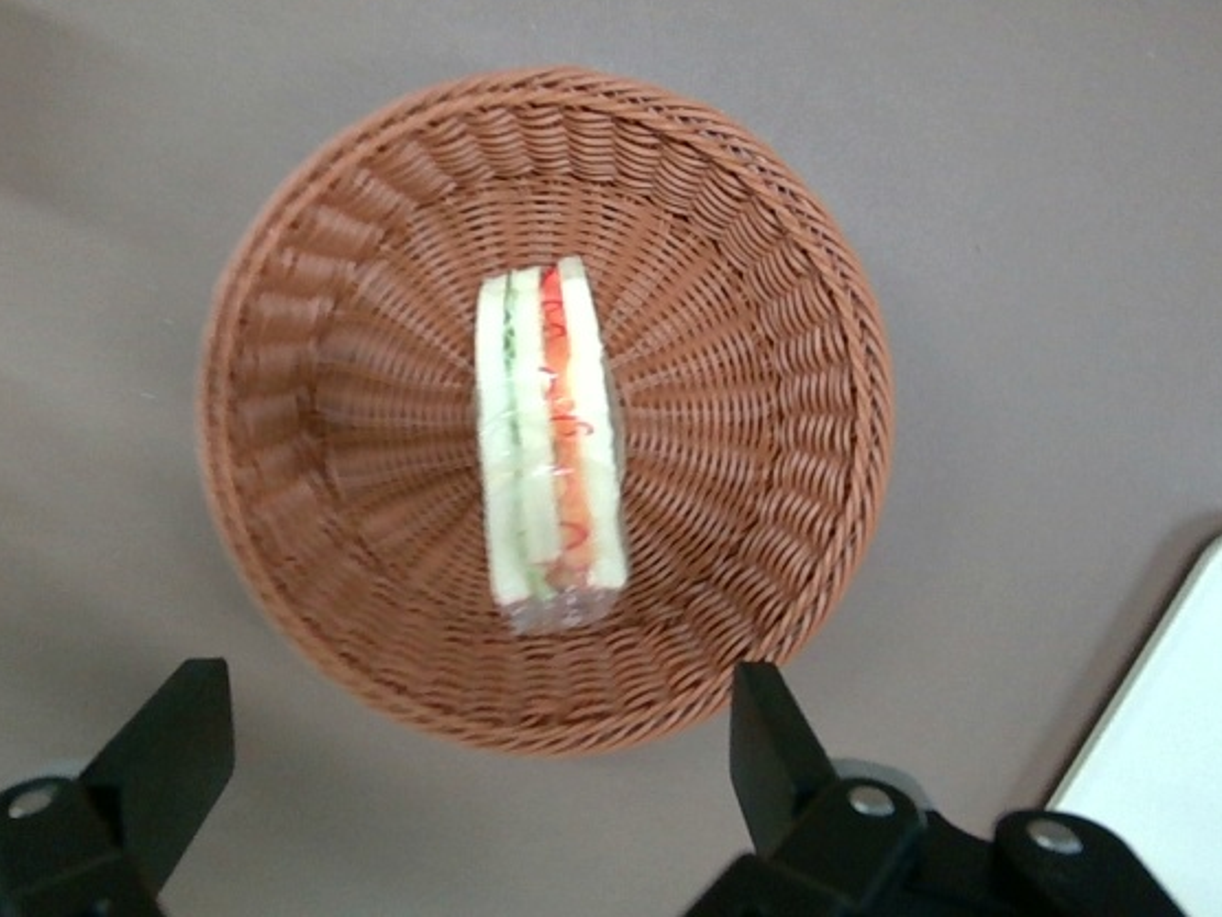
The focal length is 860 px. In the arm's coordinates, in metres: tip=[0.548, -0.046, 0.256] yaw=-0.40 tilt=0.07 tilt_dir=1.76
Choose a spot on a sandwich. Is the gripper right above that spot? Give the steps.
Sandwich: pixel (550, 438)
Going straight down, the gripper lands at: (529, 508)
Gap right in the picture ≈ 0.007 m
Gap up in the picture ≈ 0.022 m
Picture right, in the arm's axes = (cos(yaw), sin(yaw)) = (cos(-0.40), sin(-0.40)) = (0.921, -0.389)
Picture up, in the arm's axes = (-sin(yaw), cos(yaw)) = (0.389, 0.921)
Move = gap right × picture right + gap up × picture up = 0.007 × (0.921, -0.389) + 0.022 × (0.389, 0.921) = (0.015, 0.018) m
New position = tip + move = (0.548, -0.046) + (0.015, 0.018) = (0.563, -0.028) m
Length of the move = √(0.015² + 0.018²) = 0.023 m
Lined up (within 0.02 m)? 0.023 ≥ 0.02, so no
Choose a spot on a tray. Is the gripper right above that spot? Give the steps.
Tray: pixel (1179, 742)
Going straight down, the gripper lands at: (529, 508)
Gap right in the picture ≈ 0.316 m
Gap up in the picture ≈ -0.147 m
Picture right, in the arm's axes = (cos(yaw), sin(yaw)) = (cos(-0.40), sin(-0.40)) = (0.921, -0.389)
Picture up, in the arm's axes = (-sin(yaw), cos(yaw)) = (0.389, 0.921)
Move = gap right × picture right + gap up × picture up = 0.316 × (0.921, -0.389) + (-0.147) × (0.389, 0.921) = (0.234, -0.258) m
New position = tip + move = (0.548, -0.046) + (0.234, -0.258) = (0.782, -0.304) m
Length of the move = √(0.234² + (-0.258)²) = 0.348 m
Lined up (within 0.02 m)? 0.348 ≥ 0.02, so no
